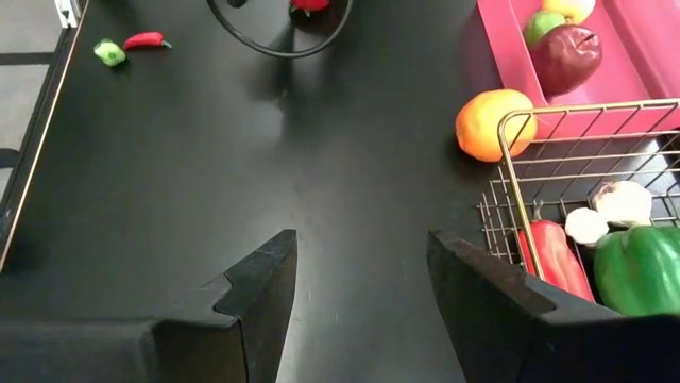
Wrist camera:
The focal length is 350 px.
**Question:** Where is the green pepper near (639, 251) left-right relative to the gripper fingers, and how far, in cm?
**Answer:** right by 23.2 cm

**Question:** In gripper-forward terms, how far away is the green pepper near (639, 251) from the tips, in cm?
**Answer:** 14.6 cm

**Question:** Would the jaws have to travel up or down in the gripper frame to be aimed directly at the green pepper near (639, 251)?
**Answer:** down

